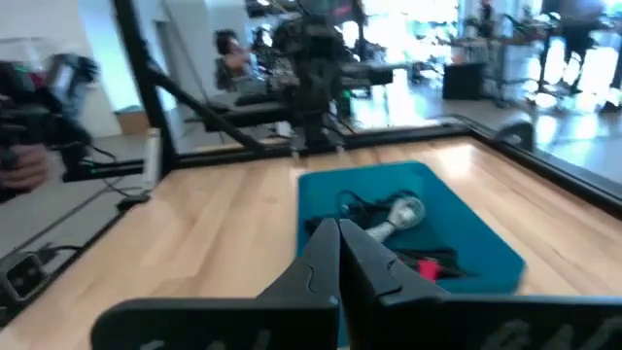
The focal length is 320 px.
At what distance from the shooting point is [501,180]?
51.9 cm

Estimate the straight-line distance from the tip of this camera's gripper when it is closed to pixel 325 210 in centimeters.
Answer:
36.5

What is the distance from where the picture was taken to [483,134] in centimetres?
68.9

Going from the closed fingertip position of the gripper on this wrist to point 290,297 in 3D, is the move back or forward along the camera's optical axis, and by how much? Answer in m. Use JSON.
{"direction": "back", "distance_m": 0.052}

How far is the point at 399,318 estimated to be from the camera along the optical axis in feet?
0.172

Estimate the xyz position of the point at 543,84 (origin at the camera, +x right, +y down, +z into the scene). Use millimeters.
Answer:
(2962, -1180, 3924)

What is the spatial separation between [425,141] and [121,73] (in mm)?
4841

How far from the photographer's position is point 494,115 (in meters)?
3.582

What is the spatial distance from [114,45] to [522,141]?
5.087m

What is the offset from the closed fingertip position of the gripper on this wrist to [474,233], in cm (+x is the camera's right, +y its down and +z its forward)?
(15.5, 3.7, 20.3)

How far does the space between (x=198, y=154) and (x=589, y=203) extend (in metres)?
0.786

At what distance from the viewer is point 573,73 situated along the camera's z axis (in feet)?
12.220

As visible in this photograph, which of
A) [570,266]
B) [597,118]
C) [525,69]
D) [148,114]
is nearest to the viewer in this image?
[570,266]

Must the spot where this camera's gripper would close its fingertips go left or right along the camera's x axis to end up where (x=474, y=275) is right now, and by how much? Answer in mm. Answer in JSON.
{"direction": "right", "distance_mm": 147}

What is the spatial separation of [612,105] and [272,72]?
4.431 meters

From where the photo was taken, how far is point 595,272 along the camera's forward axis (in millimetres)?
314

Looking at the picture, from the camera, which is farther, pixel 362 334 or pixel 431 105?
pixel 431 105

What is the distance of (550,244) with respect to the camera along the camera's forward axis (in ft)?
1.179

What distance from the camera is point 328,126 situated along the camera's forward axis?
75.4 centimetres

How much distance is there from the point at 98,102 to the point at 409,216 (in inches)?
192.89

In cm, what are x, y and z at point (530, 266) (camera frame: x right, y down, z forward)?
(23.6, 9.5, 33.1)

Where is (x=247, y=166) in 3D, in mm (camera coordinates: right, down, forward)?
(-143, -26, 732)

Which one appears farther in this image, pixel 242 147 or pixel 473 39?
pixel 473 39

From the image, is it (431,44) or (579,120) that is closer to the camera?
(579,120)

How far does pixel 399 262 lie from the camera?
0.072 metres

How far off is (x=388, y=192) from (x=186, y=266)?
0.298 m

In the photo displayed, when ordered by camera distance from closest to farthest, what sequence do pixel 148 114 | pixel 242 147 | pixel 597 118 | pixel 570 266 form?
pixel 570 266 → pixel 148 114 → pixel 242 147 → pixel 597 118
